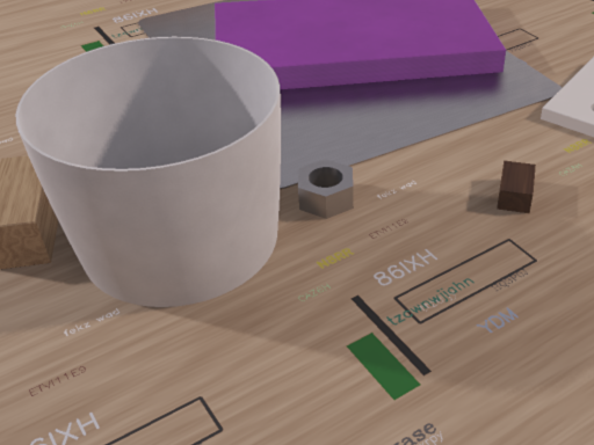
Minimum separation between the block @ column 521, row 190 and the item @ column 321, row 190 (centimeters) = 10
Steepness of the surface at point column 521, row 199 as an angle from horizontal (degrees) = 89
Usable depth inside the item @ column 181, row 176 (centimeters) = 10
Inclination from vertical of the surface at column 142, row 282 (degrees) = 7
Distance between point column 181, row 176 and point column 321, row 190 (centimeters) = 14
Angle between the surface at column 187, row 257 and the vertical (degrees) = 6
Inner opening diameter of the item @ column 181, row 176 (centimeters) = 15
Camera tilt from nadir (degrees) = 50
